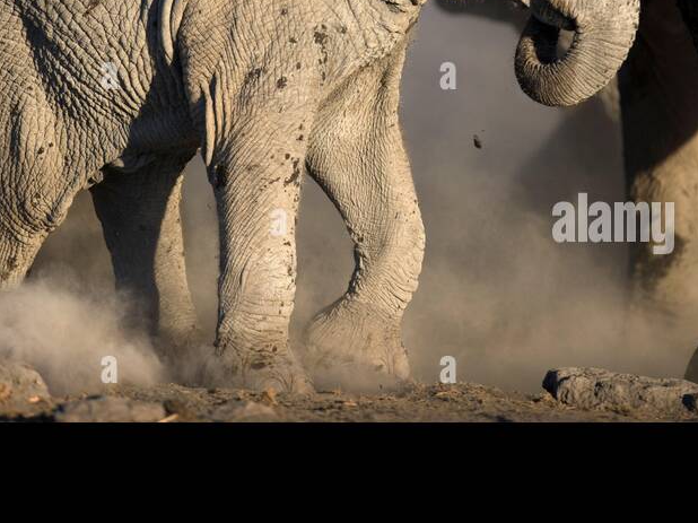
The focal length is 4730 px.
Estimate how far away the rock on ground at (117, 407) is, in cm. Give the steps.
Edge pixels: (54, 411), (167, 411)
Actual size ≈ 23.1 cm
Size in pixels = 167 − 54 = 113 px
Distance from the camera = focal length × actual size / size in pixels = 4730 × 23.1 / 113 = 966.9 cm
